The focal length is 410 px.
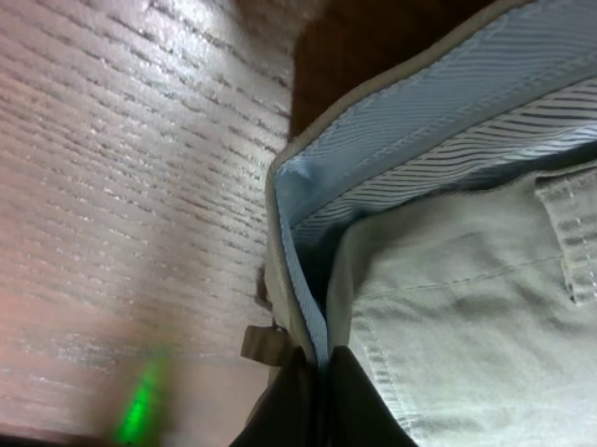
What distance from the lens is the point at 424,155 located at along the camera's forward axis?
0.09 meters

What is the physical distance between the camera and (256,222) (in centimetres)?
10.0

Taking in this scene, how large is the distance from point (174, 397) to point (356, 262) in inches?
5.34

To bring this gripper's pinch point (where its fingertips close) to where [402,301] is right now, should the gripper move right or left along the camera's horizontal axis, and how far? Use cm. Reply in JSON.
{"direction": "right", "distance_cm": 2.5}

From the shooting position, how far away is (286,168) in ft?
0.26

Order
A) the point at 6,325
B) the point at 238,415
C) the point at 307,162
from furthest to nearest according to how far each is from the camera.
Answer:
1. the point at 238,415
2. the point at 6,325
3. the point at 307,162

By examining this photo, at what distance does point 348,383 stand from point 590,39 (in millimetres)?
74

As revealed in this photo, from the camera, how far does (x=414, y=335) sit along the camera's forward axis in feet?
0.41

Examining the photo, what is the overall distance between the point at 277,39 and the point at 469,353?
113 millimetres

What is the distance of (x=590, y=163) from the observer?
8.5 cm

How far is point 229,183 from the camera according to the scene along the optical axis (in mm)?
91

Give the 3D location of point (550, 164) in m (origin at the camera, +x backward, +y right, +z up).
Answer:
(-0.086, 0.056, 0.013)

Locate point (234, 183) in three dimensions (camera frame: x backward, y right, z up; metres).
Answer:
(-0.091, -0.014, 0.009)

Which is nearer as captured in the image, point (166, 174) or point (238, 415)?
point (166, 174)

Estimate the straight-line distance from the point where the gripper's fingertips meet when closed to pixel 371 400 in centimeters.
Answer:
2.9

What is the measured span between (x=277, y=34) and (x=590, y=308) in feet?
0.38

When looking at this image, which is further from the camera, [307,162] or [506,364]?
[506,364]

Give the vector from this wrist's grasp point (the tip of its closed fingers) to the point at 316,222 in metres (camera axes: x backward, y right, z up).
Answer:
(-0.003, 0.000, 0.034)

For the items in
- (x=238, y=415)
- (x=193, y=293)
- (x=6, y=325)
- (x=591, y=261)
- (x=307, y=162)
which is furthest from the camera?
(x=238, y=415)

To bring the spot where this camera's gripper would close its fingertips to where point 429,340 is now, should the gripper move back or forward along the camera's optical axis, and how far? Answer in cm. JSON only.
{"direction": "forward", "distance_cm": 3.2}

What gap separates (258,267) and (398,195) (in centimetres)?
4.4

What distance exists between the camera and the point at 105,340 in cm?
15.1

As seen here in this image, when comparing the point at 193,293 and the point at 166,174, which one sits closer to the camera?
the point at 166,174

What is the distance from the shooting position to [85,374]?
0.579ft

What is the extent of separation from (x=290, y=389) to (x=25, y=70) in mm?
73

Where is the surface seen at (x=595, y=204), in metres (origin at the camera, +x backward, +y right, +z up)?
(-0.090, 0.070, 0.005)

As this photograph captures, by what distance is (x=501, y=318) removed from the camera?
0.12 m
